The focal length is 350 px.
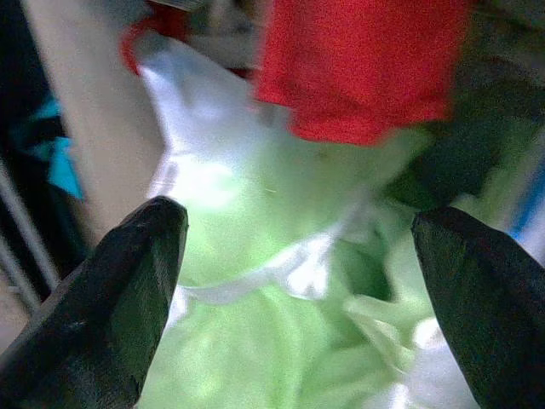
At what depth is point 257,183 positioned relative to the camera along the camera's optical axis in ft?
0.917

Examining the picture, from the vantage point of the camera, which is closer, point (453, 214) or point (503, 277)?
point (503, 277)

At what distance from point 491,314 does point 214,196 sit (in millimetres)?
227

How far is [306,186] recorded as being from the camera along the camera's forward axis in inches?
12.07

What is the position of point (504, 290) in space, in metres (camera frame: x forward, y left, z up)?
(0.063, -0.042, -0.017)

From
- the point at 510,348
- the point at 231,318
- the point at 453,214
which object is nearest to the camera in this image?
the point at 510,348

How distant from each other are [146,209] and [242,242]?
0.723ft

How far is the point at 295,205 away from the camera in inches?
12.17

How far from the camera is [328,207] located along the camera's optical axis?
0.332m

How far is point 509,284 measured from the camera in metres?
0.063

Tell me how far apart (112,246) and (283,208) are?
0.239m

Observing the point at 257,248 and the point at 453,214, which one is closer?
the point at 453,214

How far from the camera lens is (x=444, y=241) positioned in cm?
8.5

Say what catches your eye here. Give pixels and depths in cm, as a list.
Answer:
- red hem (358, 68): 9.2 cm

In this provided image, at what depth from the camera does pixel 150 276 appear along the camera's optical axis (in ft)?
0.235

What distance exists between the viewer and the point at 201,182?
0.880ft

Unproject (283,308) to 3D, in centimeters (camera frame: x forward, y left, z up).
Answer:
(34.0, -0.9, -10.6)

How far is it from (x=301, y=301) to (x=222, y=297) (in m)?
0.080
